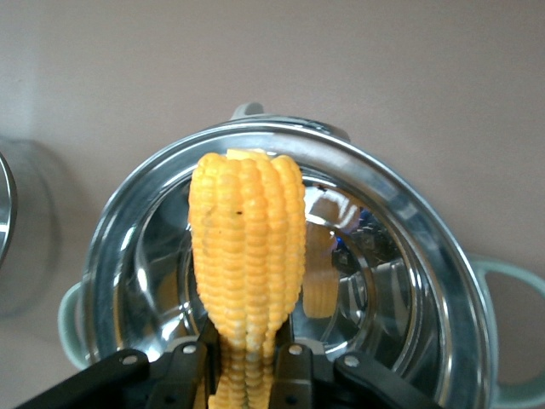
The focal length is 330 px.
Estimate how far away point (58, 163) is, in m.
0.396
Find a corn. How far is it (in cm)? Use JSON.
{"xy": [247, 195], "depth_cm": 11.8}
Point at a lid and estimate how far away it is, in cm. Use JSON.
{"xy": [410, 310], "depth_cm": 19.4}
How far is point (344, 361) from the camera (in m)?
0.109
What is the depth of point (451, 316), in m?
0.158
